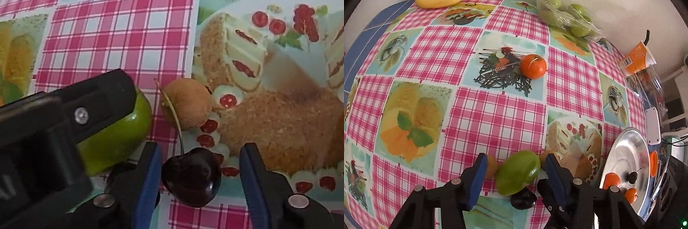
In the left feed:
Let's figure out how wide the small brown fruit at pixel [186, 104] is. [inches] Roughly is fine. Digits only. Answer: 1
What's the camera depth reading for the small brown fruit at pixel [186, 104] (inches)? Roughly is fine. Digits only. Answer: 5
